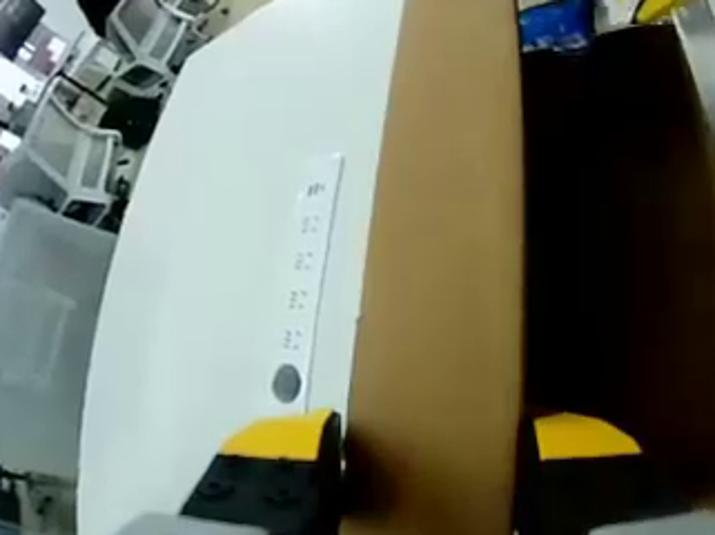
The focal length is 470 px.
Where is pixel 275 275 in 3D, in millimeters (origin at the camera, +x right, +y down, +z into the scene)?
(-93, 10, 527)

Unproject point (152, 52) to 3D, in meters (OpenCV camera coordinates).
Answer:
(-1.278, -1.235, 2.427)

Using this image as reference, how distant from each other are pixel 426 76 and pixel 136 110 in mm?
3259

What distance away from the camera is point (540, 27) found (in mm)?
343

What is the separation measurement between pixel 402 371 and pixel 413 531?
0.039 metres

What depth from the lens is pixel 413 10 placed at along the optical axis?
0.477 feet

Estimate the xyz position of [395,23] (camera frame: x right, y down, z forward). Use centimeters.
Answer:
(4.3, -31.3, 54.7)

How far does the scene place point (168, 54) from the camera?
98.52 inches

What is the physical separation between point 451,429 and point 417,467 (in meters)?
0.012

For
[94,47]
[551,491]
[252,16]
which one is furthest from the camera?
[94,47]

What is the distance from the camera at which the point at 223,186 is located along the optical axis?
0.669m

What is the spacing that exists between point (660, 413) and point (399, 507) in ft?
0.750

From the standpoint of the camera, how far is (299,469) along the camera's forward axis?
0.285ft

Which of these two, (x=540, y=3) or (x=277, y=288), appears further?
(x=277, y=288)

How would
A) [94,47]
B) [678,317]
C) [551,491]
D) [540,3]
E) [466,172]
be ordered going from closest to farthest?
1. [551,491]
2. [466,172]
3. [678,317]
4. [540,3]
5. [94,47]

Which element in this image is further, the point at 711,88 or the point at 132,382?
the point at 132,382

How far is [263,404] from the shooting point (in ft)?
1.564

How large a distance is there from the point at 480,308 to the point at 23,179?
2.493 m

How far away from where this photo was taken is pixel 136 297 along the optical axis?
747 millimetres

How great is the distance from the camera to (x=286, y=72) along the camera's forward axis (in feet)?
2.205

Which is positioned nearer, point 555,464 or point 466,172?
point 555,464

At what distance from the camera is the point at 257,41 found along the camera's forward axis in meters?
0.789

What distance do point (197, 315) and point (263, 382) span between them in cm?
17.5
